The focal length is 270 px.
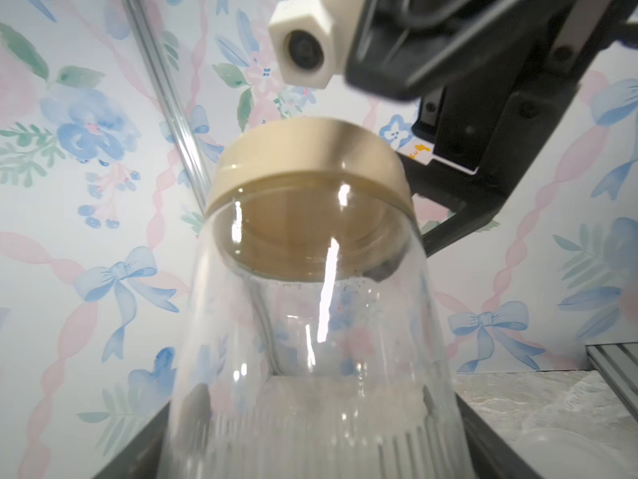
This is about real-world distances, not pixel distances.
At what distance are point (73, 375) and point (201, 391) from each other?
540 millimetres

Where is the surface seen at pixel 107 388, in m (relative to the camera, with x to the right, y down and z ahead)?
(-0.361, 0.239, 0.465)

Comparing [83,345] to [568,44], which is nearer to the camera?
[568,44]

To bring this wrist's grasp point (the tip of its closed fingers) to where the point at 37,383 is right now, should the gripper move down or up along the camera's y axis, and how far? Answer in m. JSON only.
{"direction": "down", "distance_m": 0.144}

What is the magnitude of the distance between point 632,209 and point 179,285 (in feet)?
2.793

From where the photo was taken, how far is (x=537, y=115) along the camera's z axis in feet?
0.352

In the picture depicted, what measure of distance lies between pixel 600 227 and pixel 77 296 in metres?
0.875

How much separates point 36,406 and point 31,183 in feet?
1.046

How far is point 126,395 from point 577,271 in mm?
821

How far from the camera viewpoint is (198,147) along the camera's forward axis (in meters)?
0.692

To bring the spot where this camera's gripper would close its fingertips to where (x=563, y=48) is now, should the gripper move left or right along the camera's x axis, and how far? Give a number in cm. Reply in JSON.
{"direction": "right", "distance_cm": 8.9}

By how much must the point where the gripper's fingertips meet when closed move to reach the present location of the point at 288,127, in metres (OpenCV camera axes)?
(-0.012, -0.083, -0.013)

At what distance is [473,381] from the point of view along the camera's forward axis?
1.595 feet

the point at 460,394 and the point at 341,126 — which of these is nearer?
the point at 341,126

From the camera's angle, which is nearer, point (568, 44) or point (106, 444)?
point (568, 44)

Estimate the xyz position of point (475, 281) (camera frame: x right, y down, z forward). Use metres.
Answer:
(0.305, 0.077, 0.509)

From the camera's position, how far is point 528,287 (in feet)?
1.572

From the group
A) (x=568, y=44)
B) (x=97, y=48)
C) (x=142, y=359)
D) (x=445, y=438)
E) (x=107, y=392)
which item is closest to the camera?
(x=445, y=438)

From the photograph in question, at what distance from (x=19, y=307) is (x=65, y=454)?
0.702 ft

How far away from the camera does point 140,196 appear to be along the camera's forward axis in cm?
58.8

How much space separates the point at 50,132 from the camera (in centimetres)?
48.1

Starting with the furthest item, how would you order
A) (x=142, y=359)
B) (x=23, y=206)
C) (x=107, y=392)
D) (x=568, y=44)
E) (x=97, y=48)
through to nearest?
(x=97, y=48) > (x=142, y=359) > (x=107, y=392) > (x=23, y=206) > (x=568, y=44)

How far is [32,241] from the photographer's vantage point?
0.431 meters

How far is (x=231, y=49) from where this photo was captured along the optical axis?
0.583 metres

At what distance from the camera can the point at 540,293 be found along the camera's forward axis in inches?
18.69

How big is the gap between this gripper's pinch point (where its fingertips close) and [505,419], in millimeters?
463

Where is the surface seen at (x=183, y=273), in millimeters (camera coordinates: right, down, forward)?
(-317, 75, 638)
